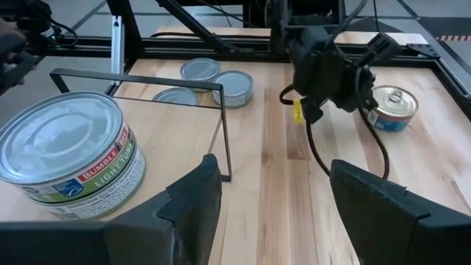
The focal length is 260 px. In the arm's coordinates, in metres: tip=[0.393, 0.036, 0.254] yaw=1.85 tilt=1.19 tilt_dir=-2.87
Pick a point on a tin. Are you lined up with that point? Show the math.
Tin: pixel (67, 140)
Going straight down, the gripper lands: below the image
Offset right in the image ~ -0.146 m
Offset up in the image ~ 0.058 m
Image right, in the arm's axes = (cos(yaw), sin(yaw)) = (cos(1.85), sin(1.85)) = (-0.276, 0.961)
Image up, in the arm's axes = (-sin(yaw), cos(yaw)) = (-0.961, -0.276)
Move = offset right * image right + offset up * image up = -0.146 * (-0.276, 0.961) + 0.058 * (-0.961, -0.276) = (-0.015, -0.156) m
New position = tip + move = (0.393, 0.036) + (-0.015, -0.156) = (0.378, -0.120) m
Length of the move = sqrt((-0.015)**2 + (-0.156)**2) = 0.157 m
Lined up (within 0.02 m)? 0.157 >= 0.02, so no
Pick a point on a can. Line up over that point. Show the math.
Can: pixel (390, 116)
Going straight down, the gripper lands: below the image
Offset right in the image ~ 0.226 m
Offset up in the image ~ 0.270 m
Image right, in the arm's axes = (cos(yaw), sin(yaw)) = (cos(1.85), sin(1.85)) = (-0.276, 0.961)
Image up, in the arm's axes = (-sin(yaw), cos(yaw)) = (-0.961, -0.276)
Move = offset right * image right + offset up * image up = 0.226 * (-0.276, 0.961) + 0.270 * (-0.961, -0.276) = (-0.322, 0.143) m
New position = tip + move = (0.393, 0.036) + (-0.322, 0.143) = (0.071, 0.179) m
Length of the move = sqrt((-0.322)**2 + 0.143**2) = 0.352 m
Lined up to begin with (within 0.02 m)? 0.352 >= 0.02, so no
